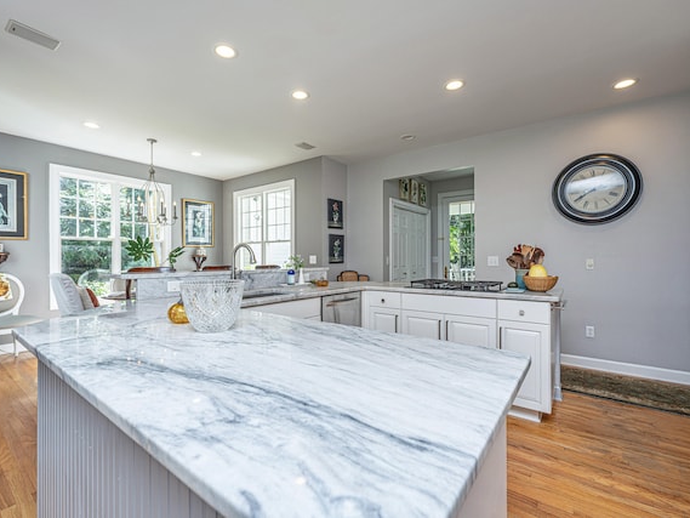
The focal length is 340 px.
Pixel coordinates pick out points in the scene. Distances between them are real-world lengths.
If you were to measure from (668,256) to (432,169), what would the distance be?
2.52 m

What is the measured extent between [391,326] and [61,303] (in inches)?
111

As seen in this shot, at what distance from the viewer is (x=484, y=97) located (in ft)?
10.4

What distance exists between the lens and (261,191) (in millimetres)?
5676

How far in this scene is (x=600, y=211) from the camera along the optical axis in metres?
3.49

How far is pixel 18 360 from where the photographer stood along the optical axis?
11.9 feet

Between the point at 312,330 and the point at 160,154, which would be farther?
the point at 160,154

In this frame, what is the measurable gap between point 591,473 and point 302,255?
3.90m

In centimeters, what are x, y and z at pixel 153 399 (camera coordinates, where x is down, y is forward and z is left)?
(25, 61, 35)

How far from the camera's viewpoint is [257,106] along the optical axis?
3.23 metres

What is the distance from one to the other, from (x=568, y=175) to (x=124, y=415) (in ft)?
13.8

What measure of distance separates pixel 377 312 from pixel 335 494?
277 centimetres

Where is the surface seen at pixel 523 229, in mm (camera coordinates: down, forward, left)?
(-326, 3917, -1977)

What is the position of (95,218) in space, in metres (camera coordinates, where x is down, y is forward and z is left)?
(-0.56, 4.69, 3.52)

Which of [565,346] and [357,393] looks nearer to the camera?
[357,393]

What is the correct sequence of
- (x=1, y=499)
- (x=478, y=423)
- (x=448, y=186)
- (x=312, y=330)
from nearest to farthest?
1. (x=478, y=423)
2. (x=312, y=330)
3. (x=1, y=499)
4. (x=448, y=186)

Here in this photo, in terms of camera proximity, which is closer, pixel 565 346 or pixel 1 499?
pixel 1 499

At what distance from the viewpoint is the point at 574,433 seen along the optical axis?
2.25 m

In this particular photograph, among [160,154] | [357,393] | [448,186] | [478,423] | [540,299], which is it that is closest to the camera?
[478,423]

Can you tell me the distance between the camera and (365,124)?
374cm

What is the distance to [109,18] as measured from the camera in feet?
6.64

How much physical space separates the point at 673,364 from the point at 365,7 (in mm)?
3898

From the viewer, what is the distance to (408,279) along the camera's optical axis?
5.58 meters
